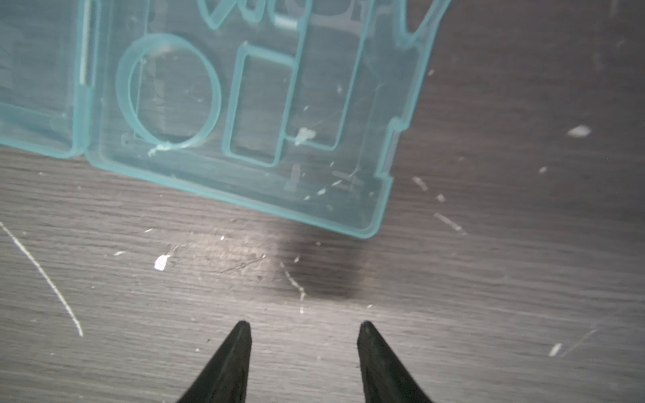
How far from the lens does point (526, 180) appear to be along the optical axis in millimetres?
113

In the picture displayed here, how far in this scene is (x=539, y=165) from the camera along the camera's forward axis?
11.2 centimetres

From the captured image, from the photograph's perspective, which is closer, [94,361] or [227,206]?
[227,206]

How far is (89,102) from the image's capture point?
0.113m

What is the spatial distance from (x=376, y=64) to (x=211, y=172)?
0.314 feet

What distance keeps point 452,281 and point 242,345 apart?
110 mm

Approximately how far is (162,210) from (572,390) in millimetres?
253

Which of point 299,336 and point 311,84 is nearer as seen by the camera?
point 311,84

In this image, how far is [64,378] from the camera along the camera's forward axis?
146mm

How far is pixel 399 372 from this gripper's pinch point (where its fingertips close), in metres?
0.039

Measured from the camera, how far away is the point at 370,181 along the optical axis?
4.58 inches

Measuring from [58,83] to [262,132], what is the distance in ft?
0.342

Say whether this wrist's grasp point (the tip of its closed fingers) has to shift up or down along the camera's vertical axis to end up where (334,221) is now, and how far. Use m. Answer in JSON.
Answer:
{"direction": "up", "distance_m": 0.041}

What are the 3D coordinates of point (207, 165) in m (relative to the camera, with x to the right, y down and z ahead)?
(-0.054, -0.018, 0.117)

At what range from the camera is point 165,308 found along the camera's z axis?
134 millimetres

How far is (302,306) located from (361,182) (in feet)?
0.242

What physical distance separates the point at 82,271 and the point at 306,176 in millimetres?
141

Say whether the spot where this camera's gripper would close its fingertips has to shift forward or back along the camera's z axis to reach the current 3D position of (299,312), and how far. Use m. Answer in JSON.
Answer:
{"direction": "forward", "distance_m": 0.036}

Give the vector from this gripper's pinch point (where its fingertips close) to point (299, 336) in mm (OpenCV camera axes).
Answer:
(-8, 23, 38)

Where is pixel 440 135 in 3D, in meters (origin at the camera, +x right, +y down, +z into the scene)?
(0.064, -0.031, 0.111)

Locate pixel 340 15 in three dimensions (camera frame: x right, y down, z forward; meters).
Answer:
(0.013, -0.080, 0.104)

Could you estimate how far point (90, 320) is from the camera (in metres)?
0.138

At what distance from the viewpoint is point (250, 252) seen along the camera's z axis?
0.126 meters

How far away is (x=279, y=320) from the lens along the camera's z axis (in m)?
0.132

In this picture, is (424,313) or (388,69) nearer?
(388,69)
